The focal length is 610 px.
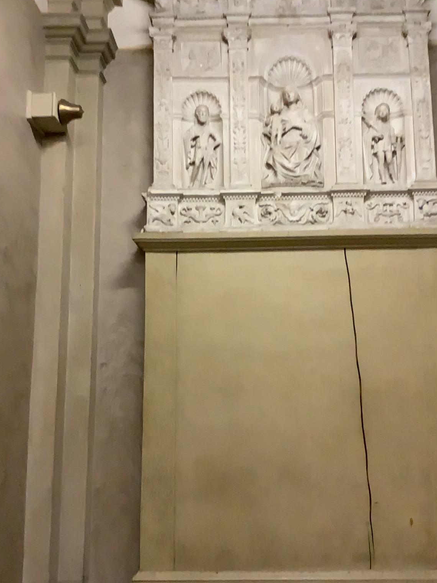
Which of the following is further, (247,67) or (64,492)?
(247,67)

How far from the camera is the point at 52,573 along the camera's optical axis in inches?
158

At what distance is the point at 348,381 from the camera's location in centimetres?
415

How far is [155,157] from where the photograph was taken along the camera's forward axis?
177 inches

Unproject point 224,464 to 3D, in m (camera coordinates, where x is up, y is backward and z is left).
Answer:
(-1.15, -4.11, -0.04)

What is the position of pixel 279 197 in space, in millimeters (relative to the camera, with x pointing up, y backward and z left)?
(683, -4418, -443)

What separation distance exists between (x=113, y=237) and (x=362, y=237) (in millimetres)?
1842

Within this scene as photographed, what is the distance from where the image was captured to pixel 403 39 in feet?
15.2

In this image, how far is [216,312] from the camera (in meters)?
4.28

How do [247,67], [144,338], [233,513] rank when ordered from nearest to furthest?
[233,513] → [144,338] → [247,67]

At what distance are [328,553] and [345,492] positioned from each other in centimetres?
39

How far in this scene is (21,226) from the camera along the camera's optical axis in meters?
3.87

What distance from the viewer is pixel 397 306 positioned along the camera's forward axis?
4.21m

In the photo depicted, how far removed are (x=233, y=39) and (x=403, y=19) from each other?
1.32m

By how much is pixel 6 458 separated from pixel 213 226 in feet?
6.62

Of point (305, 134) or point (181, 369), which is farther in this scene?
point (305, 134)

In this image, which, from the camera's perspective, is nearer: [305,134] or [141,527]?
[141,527]

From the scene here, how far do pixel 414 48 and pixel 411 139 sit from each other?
77cm

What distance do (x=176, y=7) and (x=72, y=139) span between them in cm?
132

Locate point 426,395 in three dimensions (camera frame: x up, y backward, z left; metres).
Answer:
(-0.70, -4.09, -1.40)

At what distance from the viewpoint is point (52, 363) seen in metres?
4.25

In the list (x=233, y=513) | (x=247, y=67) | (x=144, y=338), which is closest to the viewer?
(x=233, y=513)

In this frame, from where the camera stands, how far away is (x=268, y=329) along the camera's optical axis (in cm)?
424
